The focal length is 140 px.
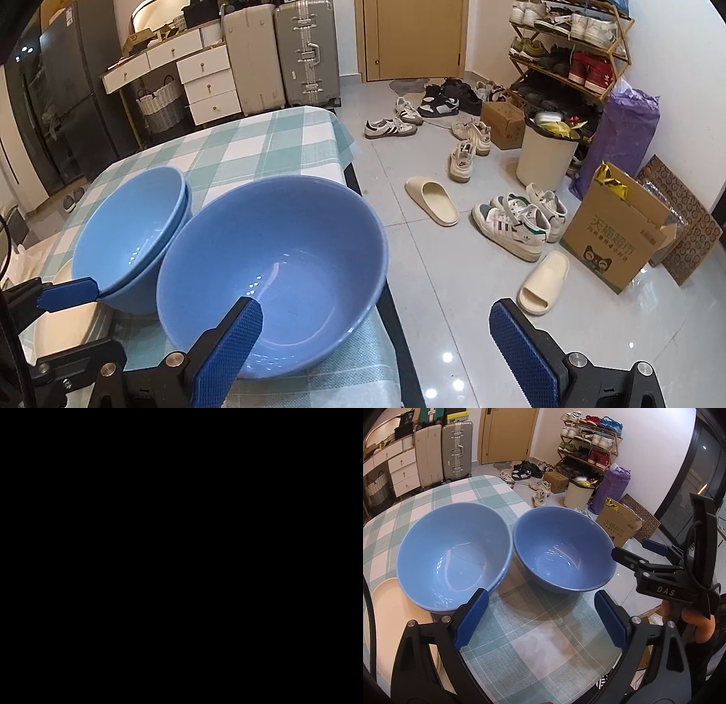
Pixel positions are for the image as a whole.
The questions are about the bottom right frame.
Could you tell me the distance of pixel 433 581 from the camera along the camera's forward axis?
20.9 cm

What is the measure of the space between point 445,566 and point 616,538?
142.0 cm

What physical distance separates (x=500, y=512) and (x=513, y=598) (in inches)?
10.82

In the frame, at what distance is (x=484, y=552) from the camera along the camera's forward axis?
28.0cm

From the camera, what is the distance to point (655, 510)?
1298mm

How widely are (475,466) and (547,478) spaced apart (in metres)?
1.434

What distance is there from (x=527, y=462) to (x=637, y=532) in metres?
2.159

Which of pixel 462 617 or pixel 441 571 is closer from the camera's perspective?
pixel 462 617

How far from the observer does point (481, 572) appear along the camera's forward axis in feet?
0.859

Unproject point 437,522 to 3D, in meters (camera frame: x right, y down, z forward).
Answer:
(-0.218, -0.060, 0.232)

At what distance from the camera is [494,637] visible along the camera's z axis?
0.209 m

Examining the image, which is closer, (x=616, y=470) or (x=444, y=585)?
(x=444, y=585)

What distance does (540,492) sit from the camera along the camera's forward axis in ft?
5.282

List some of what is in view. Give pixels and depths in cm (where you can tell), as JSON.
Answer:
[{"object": "cream plate", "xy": [383, 608]}, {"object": "checked tablecloth", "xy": [540, 635], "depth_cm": 22.8}, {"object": "single blue bowl", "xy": [563, 551], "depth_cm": 34.5}]

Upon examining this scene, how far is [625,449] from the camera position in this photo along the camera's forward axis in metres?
1.228

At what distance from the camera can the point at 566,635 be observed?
0.237 m

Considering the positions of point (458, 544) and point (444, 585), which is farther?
point (458, 544)

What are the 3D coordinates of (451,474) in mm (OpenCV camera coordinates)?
(-1266, -1078, 1460)
